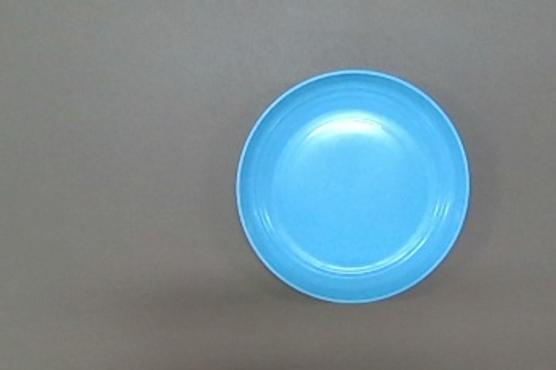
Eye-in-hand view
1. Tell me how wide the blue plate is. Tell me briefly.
The width across the blue plate works out to 19.6 centimetres.
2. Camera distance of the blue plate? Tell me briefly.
The distance between the lens and the blue plate is 53.8 centimetres.
